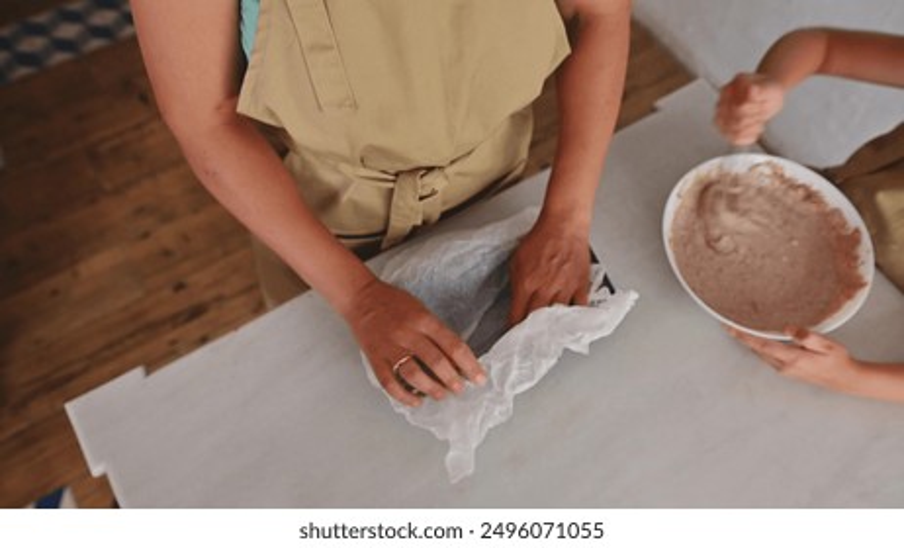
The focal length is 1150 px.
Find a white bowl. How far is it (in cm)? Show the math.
Pixel: (803, 179)
Edge pixels: (681, 179), (871, 282)
Apparent size = √((871 - 681)² + (282 - 179)²) = 216 px
Physical size ≈ 25.0 cm
Distance from the camera = focal length × physical size / apparent size = 1150 × 25.0 / 216 = 133.1 cm
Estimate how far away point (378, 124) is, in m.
1.176
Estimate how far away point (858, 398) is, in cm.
124.3
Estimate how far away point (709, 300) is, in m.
1.275
